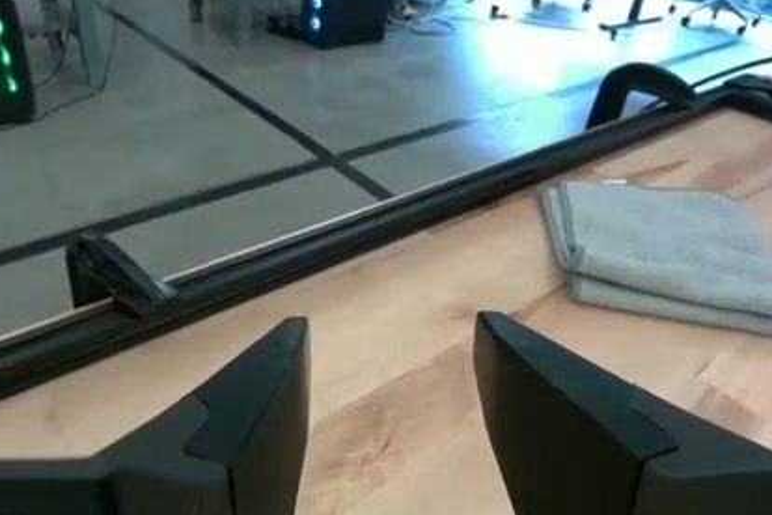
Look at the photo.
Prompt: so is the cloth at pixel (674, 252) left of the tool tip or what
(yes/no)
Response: no

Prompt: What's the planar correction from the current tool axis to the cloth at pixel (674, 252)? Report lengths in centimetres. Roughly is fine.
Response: right 22 cm, down 9 cm

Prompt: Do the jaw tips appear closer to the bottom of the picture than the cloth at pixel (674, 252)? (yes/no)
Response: yes

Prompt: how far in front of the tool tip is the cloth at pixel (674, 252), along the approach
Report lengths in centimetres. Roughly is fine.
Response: 28 cm

